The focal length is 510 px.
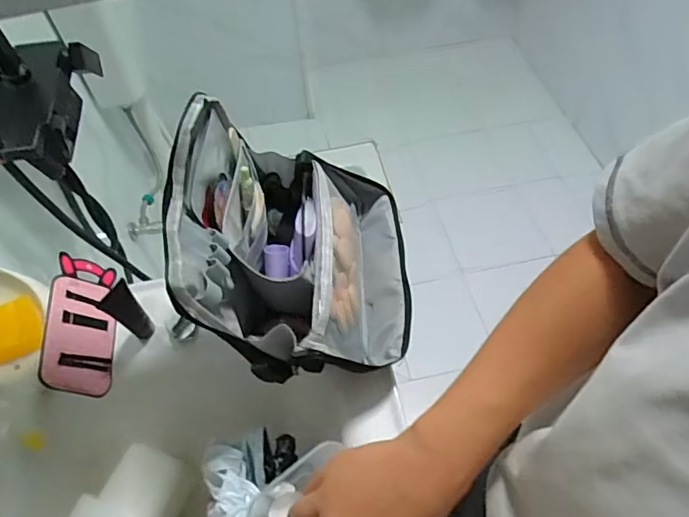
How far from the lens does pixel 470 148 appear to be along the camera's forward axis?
2.44 meters

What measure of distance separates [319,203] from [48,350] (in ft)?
1.04

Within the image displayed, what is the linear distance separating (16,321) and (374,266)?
0.40 metres

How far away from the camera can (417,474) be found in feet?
1.08

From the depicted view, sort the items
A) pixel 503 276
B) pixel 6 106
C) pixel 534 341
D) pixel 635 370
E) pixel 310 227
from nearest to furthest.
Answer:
pixel 635 370 → pixel 534 341 → pixel 310 227 → pixel 6 106 → pixel 503 276

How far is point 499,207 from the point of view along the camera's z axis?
1.94 m

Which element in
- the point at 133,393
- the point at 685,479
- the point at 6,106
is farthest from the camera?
the point at 6,106

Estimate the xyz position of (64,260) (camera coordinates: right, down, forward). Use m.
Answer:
(-0.328, 0.003, 0.600)

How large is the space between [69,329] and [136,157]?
3.852 feet

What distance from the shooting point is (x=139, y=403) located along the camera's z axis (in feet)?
1.99

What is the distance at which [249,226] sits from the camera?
1.757 ft

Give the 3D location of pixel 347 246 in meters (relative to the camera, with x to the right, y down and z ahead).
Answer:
(0.003, -0.013, 0.549)

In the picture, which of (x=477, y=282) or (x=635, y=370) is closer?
(x=635, y=370)

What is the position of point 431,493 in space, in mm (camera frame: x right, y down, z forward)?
(55, 148, 324)

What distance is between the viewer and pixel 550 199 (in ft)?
6.27

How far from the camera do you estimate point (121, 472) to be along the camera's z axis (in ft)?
1.79

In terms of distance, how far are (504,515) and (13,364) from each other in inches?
19.53

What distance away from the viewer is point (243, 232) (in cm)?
53.6

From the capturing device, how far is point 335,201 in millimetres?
589

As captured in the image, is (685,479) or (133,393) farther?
(133,393)

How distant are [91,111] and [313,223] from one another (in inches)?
45.24

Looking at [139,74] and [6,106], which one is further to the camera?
[139,74]

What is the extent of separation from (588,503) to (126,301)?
18.12 inches
